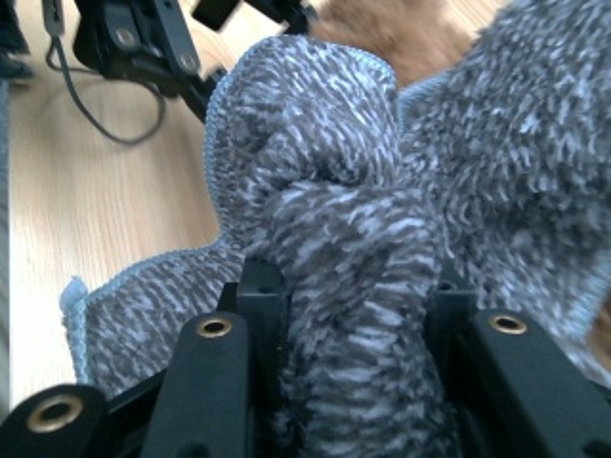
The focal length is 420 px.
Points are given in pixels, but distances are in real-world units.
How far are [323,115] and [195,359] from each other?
6.6cm

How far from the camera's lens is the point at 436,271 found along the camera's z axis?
0.081 m

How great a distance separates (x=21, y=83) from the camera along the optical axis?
0.255 meters

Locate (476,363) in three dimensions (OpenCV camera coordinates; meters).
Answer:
(0.028, 0.022, 0.069)

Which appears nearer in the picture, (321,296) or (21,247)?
(321,296)

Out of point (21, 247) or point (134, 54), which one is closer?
point (134, 54)

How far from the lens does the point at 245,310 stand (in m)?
0.079

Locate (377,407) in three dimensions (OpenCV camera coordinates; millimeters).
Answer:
(12, 31, 73)

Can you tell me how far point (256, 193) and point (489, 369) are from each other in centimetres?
6.5

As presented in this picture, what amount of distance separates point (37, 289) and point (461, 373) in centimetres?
18.7

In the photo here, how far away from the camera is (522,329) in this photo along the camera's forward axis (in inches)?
2.82

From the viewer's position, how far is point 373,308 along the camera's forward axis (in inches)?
3.08

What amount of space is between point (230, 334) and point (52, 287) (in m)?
0.157

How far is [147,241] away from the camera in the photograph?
0.214 metres

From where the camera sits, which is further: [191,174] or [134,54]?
[191,174]

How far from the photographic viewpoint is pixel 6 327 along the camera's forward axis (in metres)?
0.247

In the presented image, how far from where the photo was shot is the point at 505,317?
0.074 m
